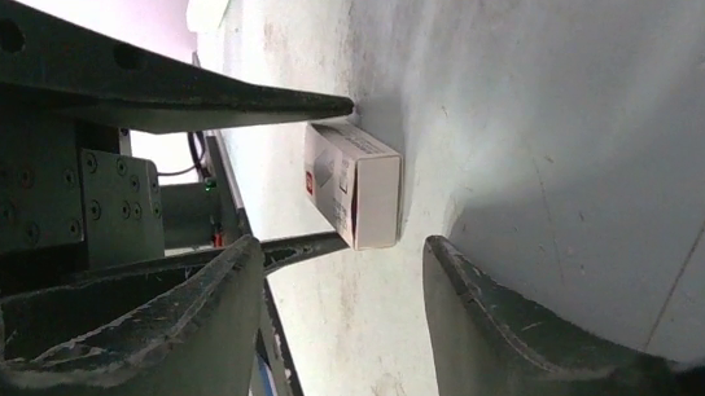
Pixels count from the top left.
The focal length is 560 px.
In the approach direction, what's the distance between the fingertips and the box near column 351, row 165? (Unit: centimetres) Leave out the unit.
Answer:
2.9
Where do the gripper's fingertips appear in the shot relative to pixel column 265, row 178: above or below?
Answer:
below
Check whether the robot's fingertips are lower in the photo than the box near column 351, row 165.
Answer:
yes
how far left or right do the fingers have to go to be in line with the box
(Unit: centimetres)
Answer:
0.3 to the right
